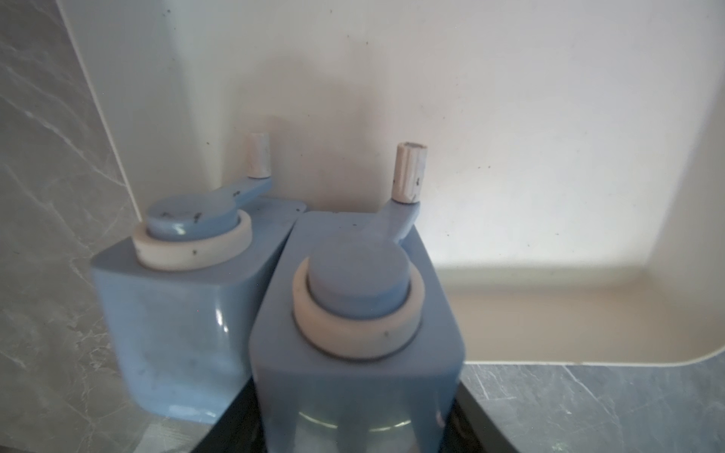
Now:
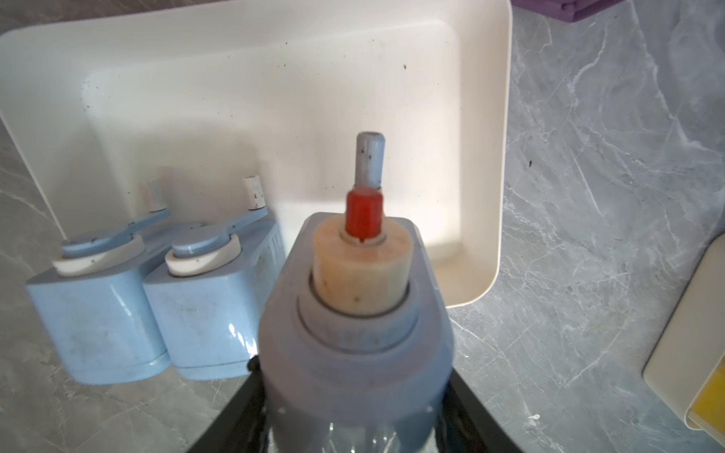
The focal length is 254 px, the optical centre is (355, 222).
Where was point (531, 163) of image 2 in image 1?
out of view
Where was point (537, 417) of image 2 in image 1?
out of view
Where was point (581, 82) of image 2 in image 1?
out of view
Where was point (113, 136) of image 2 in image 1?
[198, 58]
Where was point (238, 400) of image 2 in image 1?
on the gripper
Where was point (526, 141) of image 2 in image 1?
out of view
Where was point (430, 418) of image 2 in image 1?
on the gripper
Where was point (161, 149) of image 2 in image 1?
[260, 85]
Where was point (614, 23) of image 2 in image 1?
out of view
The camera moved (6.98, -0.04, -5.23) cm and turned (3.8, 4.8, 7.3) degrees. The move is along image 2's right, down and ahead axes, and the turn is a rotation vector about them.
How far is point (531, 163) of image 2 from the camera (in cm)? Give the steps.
In image 1: out of view, so can't triangulate
Depth ≈ 19.6 cm
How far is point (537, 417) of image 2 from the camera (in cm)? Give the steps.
In image 1: out of view, so can't triangulate
Depth ≈ 28.7 cm
